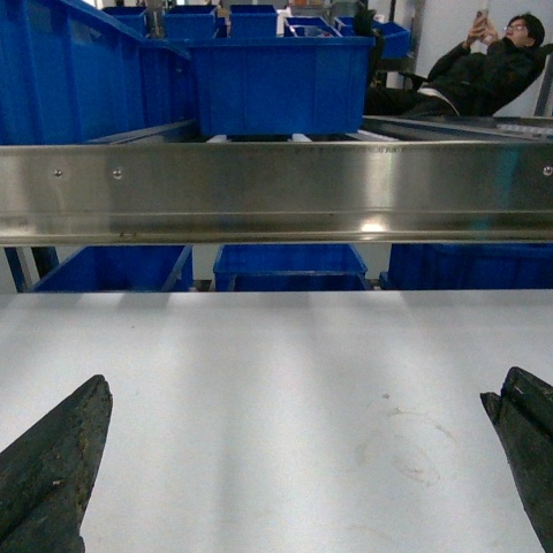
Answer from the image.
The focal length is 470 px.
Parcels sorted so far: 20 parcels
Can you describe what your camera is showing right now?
I see a white work surface between my two dark gripper fingers, with a shiny metal beam and blue plastic bins behind it, and someone in dark clothes leaning back at the top right.
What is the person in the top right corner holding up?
It looks like a phone, held up in front of their face.
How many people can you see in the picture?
One person
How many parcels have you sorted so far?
I have sorted 20 parcels so far.
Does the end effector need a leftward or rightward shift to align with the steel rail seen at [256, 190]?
My answer: left.
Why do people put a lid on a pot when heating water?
A lid keeps the heat and steam in, so the water boils sooner.
